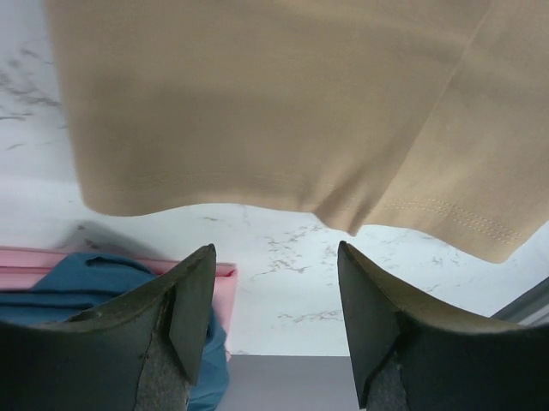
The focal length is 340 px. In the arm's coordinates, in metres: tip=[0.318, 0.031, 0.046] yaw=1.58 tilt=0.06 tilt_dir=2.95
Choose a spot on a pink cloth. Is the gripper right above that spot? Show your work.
Pink cloth: pixel (23, 267)
Where the gripper would land: (275, 193)
Error right in the image ≈ -0.153 m
Error up in the image ≈ -0.049 m
Image right, in the arm's axes = (cos(yaw), sin(yaw)) = (cos(1.58), sin(1.58)) = (-0.009, 1.000)
Image up, in the arm's axes = (-sin(yaw), cos(yaw)) = (-1.000, -0.009)
Move = error right · image right + error up · image up = -0.153 · (-0.009, 1.000) + (-0.049) · (-1.000, -0.009) = (0.050, -0.153) m
New position = tip + move = (0.318, 0.031) + (0.050, -0.153) = (0.368, -0.122) m
Distance to move = √(0.050² + (-0.153)²) = 0.161 m
Lined up (within 0.02 m)? 0.161 ≥ 0.02, so no
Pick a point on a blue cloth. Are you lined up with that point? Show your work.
Blue cloth: pixel (88, 278)
Where the gripper would land: (275, 193)
Error right in the image ≈ -0.108 m
Error up in the image ≈ -0.045 m
Image right, in the arm's axes = (cos(yaw), sin(yaw)) = (cos(1.58), sin(1.58)) = (-0.009, 1.000)
Image up, in the arm's axes = (-sin(yaw), cos(yaw)) = (-1.000, -0.009)
Move = error right · image right + error up · image up = -0.108 · (-0.009, 1.000) + (-0.045) · (-1.000, -0.009) = (0.046, -0.108) m
New position = tip + move = (0.318, 0.031) + (0.046, -0.108) = (0.364, -0.077) m
Distance to move = √(0.046² + (-0.108)²) = 0.117 m
Lined up (within 0.02 m)? 0.117 ≥ 0.02, so no
